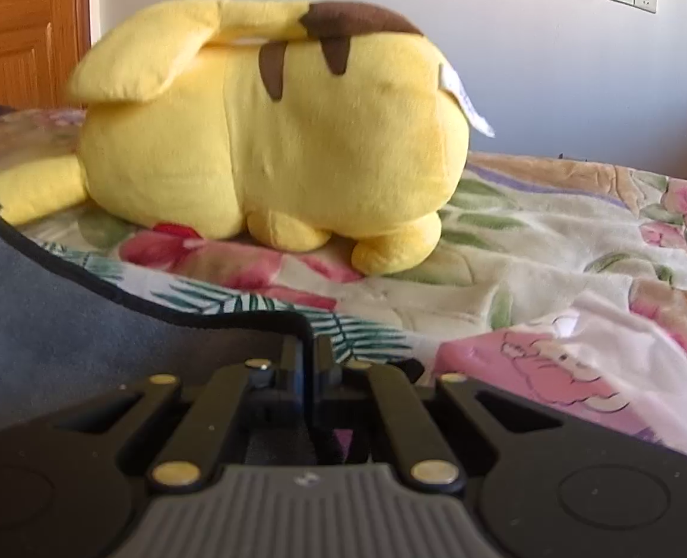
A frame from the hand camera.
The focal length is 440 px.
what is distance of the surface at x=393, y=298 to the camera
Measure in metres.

Roughly 0.337m from the viewpoint.

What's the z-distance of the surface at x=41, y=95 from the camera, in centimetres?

I'd estimate 121.5cm.

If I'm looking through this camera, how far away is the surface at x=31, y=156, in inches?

Estimated at 20.2in.

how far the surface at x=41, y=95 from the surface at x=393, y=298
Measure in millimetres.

Approximately 1575mm.

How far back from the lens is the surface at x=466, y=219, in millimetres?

It's about 435mm away.

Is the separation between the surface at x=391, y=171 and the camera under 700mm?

Yes.

